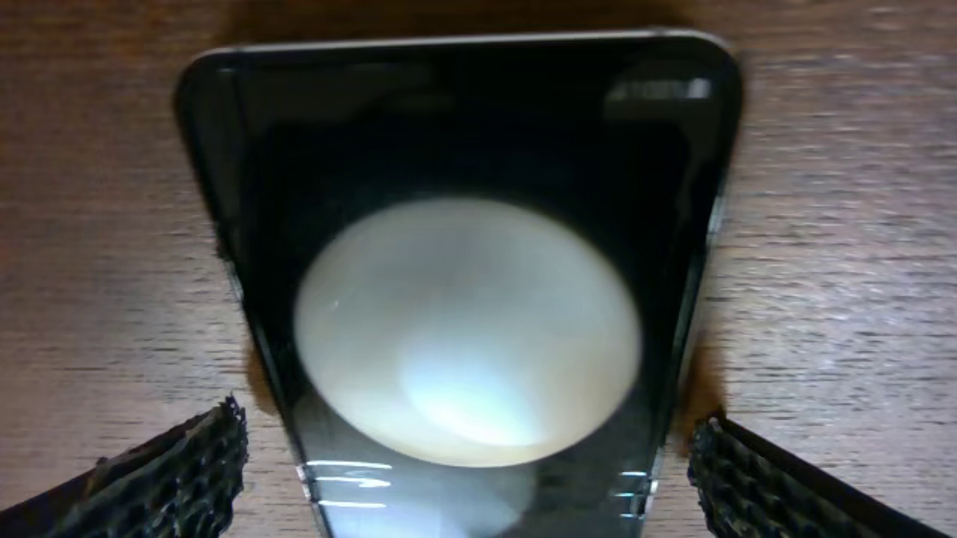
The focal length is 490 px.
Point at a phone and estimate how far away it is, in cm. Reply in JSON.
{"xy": [573, 126], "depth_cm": 6.7}
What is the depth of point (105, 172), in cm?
7.9
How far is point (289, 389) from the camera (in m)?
0.10
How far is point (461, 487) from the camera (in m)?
0.11
